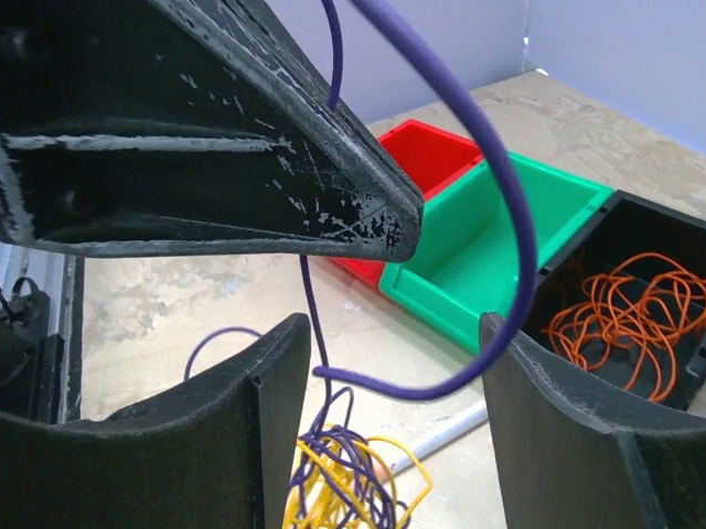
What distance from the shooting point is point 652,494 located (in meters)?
0.05

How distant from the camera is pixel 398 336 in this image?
1.376 feet

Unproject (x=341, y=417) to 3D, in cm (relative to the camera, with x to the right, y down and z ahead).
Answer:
(-0.8, 11.9, 37.3)

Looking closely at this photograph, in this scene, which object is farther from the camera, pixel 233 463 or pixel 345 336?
pixel 345 336

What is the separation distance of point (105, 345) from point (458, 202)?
1.191 ft

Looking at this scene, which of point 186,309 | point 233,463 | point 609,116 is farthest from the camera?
point 609,116

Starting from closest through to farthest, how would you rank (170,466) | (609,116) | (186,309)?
(170,466) → (186,309) → (609,116)

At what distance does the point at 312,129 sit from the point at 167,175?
0.03 meters

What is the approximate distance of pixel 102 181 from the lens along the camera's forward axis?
0.11m

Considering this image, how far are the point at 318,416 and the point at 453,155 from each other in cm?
29.9

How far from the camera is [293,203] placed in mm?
102

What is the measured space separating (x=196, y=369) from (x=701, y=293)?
16.97 inches

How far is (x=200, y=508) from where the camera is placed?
0.226 feet

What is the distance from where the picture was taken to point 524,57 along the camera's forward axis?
80.1cm

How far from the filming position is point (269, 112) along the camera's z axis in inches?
3.67

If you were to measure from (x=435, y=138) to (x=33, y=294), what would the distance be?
0.45 meters

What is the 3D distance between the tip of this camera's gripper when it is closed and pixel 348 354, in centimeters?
27.5

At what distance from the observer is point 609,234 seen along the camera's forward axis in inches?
15.35

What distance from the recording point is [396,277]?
1.351ft

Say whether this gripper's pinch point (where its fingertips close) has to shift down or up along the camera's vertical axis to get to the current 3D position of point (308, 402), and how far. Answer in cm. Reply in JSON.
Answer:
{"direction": "down", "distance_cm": 9.4}

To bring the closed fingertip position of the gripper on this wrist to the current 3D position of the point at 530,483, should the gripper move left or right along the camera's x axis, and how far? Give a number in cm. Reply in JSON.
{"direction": "right", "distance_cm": 2.2}

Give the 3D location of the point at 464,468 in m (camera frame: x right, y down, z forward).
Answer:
(0.078, 0.143, 0.325)

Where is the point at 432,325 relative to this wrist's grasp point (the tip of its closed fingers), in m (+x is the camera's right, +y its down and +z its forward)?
(0.059, 0.037, 0.273)

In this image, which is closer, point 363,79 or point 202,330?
point 202,330

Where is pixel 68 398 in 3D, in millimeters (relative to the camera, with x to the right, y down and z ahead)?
(-247, 118, 439)

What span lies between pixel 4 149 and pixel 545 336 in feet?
1.16

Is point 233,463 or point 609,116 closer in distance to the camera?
point 233,463
